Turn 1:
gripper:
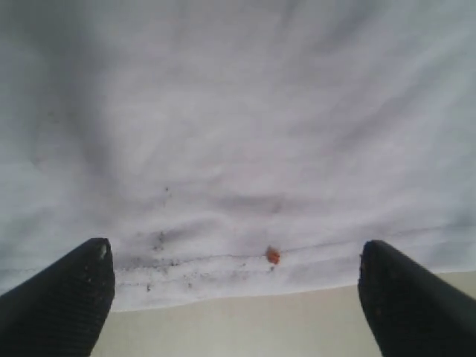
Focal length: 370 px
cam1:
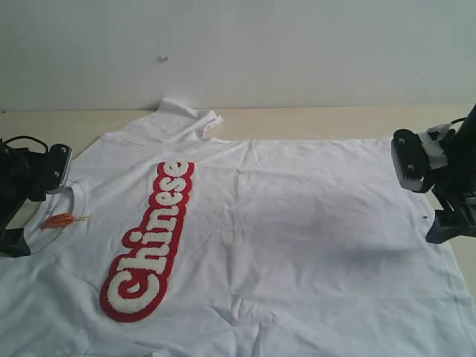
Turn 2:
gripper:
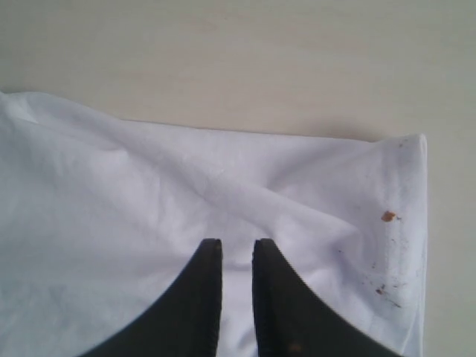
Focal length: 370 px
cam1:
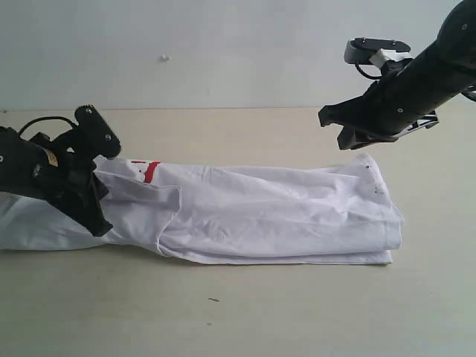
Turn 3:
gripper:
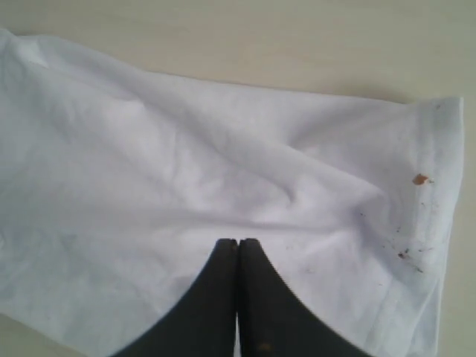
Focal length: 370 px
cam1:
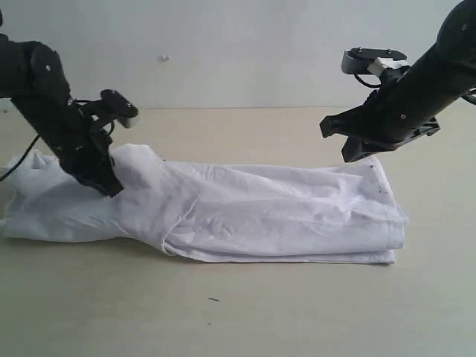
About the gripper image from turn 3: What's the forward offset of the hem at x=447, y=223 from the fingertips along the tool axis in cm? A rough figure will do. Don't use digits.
nine centimetres
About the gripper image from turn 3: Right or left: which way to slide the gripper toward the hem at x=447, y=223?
right
